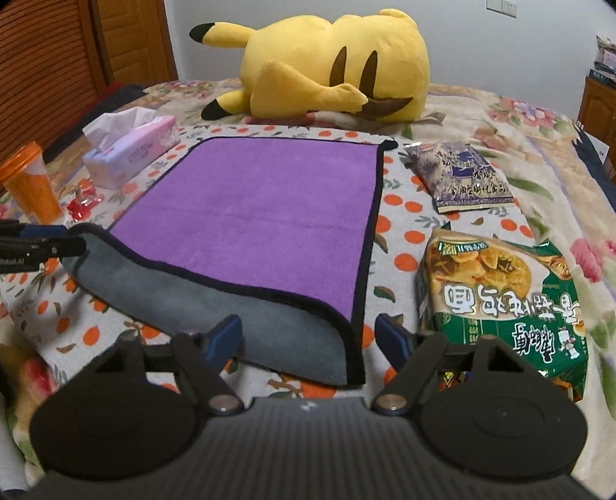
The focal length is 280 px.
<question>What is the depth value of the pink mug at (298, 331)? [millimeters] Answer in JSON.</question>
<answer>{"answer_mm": null}</answer>
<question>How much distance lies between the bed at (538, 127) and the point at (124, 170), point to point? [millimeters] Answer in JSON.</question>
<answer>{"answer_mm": 928}</answer>
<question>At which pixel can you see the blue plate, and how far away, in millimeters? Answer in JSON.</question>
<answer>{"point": null, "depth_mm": null}</answer>
